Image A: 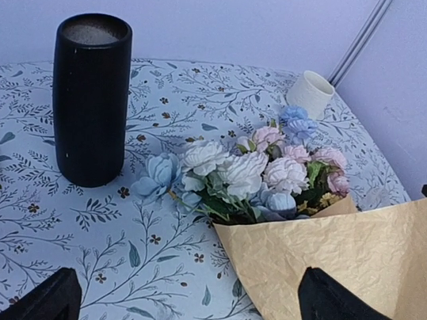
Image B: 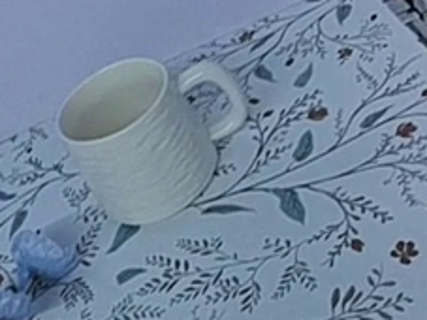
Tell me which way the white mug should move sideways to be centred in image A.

left

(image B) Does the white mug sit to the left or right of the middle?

left

